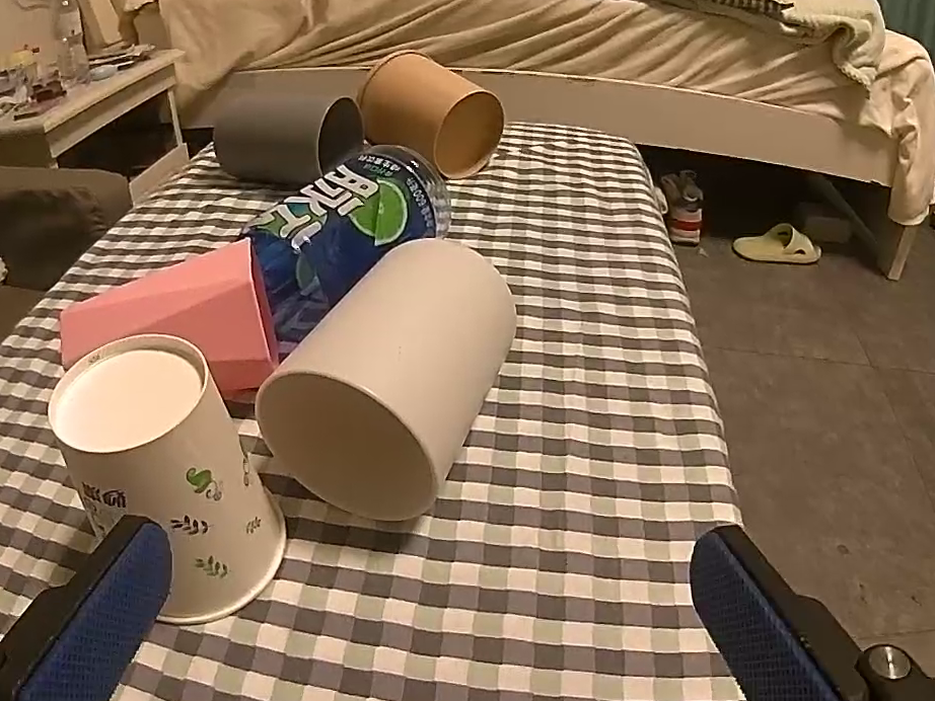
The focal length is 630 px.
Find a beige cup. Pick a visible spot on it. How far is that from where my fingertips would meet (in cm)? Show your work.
Where the fingertips would meet: pixel (439, 515), depth ~ 12.9 cm
Beige cup: pixel (420, 103), depth ~ 42.3 cm
Ahead = object depth - fingertip depth = 42.3 - 12.9 = 29.4 cm
Right of the fingertips ~ -1.1 cm
Down from the fingertips ~ -20.7 cm
Straight-line distance = sqrt(ahead**2 + right**2 + down**2) = sqrt(29.4**2 + (-1.1)**2 + (-20.7)**2) = 36.0 cm
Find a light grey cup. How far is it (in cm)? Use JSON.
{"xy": [268, 140], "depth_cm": 41.9}
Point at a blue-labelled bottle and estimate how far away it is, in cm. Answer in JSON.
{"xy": [324, 236], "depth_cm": 27.4}
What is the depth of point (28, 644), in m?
0.062
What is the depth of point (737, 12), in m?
1.030
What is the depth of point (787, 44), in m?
1.044
